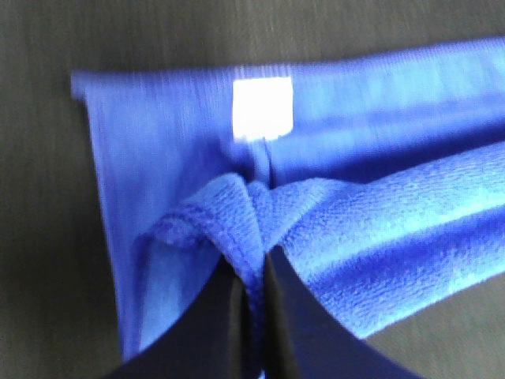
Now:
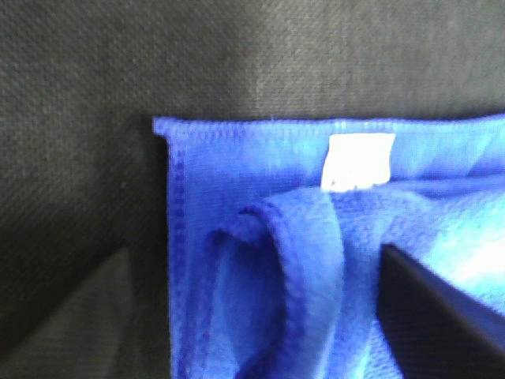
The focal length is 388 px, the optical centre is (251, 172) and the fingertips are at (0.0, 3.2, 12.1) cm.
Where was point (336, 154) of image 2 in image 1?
[242, 101]
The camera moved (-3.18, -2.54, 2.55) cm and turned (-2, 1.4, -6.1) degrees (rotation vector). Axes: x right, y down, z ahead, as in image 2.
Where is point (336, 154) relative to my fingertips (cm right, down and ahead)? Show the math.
In image 1: (242, 101)
Lens distortion: small
Corrected for the turn = (242, 101) rotated by (2, -1.4, 6.1) degrees = (241, 86)
Parallax in x = 241 - 336 = -95 px
Pixels from centre = 241 - 251 = -10 px
Depth = (focal length · move right - pixels from centre · move ahead) / parallax = (388 · (-3.18) - (-10) · 2.55) / (-95) = (-1233.84 - (-25.5)) / (-95) = -1208.34 / (-95) = 12.7 cm
Right of the camera = (x - centre x) · depth / focal length = (336 - 251) · 12.7 / 388 = 2.8 cm
Down from the camera = (y - centre y) · depth / focal length = (154 - 172) · 12.7 / 388 = -0.6 cm
Offset = (right, down, depth) - fingertips = (2.8, -0.6, 12.7) - (0.0, 3.2, 12.1) = (2.8, -3.8, 0.6) cm
Between the fingers? no
